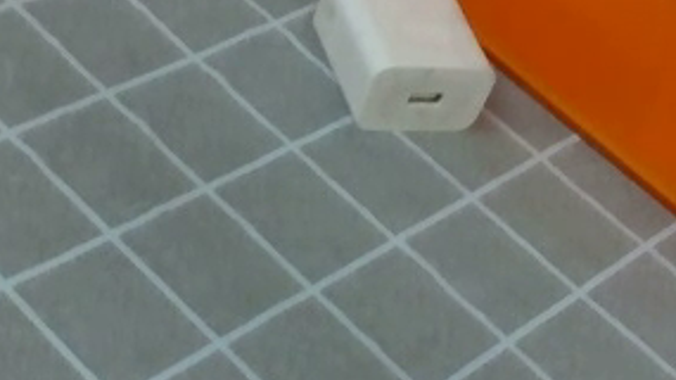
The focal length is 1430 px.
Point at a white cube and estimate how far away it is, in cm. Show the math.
Pixel: (411, 65)
Endpoints: (338, 76), (464, 20)
Size in the image = sqrt((464 - 338)^2 + (76 - 20)^2) = 138 px
Physical size: about 4.8 cm
Depth = focal length * physical size / size in the image = 1430 * 4.8 / 138 = 49.7 cm
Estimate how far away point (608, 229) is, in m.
0.491
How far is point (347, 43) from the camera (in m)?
0.491
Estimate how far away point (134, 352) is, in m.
0.398
